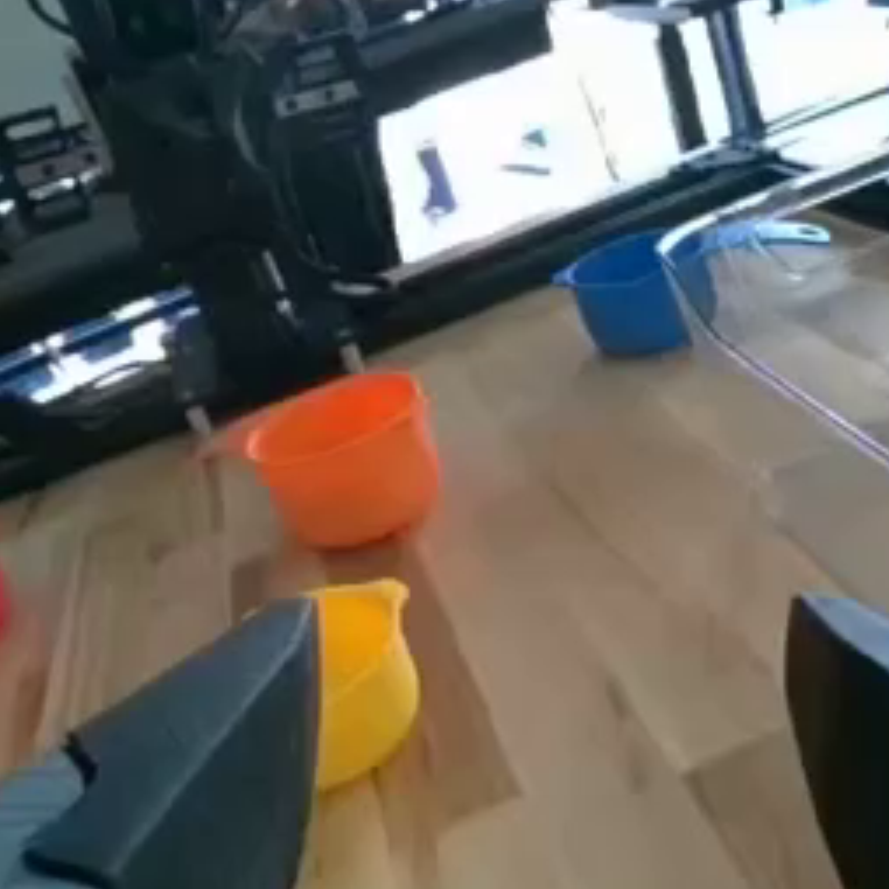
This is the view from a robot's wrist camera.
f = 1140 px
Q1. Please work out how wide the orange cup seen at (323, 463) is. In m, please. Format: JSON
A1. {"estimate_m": 0.075}

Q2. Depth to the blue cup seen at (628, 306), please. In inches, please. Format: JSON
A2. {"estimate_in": 23.5}

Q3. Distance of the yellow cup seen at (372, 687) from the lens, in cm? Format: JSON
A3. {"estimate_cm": 36.8}

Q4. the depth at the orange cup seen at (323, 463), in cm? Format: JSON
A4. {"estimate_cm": 49.9}

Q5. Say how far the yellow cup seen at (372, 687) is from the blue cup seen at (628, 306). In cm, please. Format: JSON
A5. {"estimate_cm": 29.9}

